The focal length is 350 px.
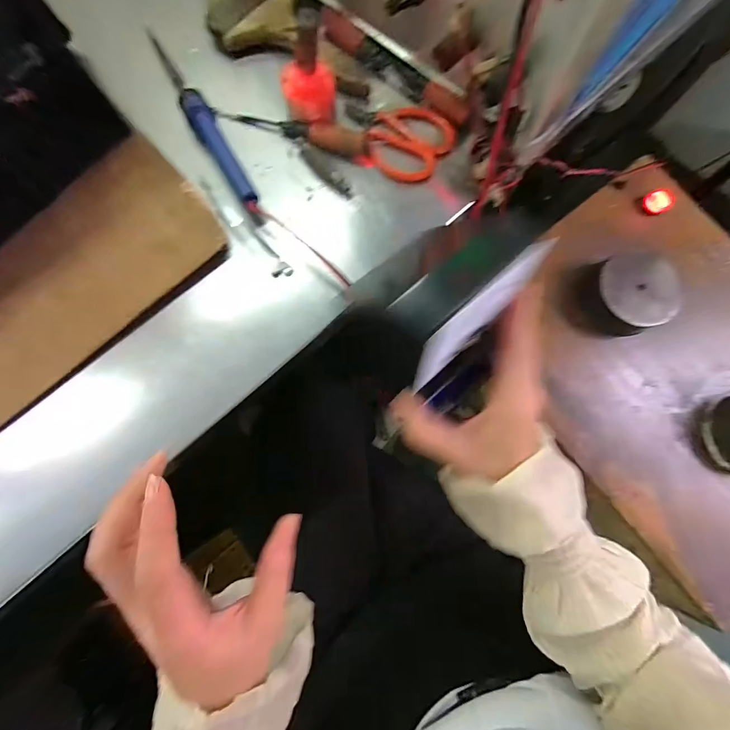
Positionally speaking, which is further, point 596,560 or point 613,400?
point 613,400

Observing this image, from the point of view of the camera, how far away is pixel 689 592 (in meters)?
0.377

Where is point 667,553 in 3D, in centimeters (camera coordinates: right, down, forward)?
(33.0, 20.6, 38.5)

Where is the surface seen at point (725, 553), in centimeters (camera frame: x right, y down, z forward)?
(39.9, 20.9, 39.0)

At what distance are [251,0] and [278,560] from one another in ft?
1.644

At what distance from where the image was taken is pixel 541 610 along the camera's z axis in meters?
0.290

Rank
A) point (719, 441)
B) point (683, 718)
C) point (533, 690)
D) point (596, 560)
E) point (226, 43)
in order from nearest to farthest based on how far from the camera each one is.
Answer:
point (683, 718)
point (596, 560)
point (533, 690)
point (226, 43)
point (719, 441)

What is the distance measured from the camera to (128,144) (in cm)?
32.3

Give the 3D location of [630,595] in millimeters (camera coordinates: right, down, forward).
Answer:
(204, 177, 271)

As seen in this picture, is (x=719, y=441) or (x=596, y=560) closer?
(x=596, y=560)

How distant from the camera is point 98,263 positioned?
294mm

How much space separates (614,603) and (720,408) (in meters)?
0.292

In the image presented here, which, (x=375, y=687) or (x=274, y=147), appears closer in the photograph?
(x=274, y=147)

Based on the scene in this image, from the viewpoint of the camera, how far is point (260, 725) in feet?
0.664

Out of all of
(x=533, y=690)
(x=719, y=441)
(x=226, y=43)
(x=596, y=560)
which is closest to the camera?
(x=596, y=560)

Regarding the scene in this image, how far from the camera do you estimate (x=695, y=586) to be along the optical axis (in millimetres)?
376

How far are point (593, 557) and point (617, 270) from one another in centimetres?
30.0

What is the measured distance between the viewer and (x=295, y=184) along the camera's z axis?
0.330 meters

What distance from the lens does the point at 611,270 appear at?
15.49 inches

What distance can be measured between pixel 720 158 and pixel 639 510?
47.76 inches

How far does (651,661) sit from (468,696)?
0.504 ft

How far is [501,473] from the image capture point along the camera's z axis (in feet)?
0.834

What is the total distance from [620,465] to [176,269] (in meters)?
0.499
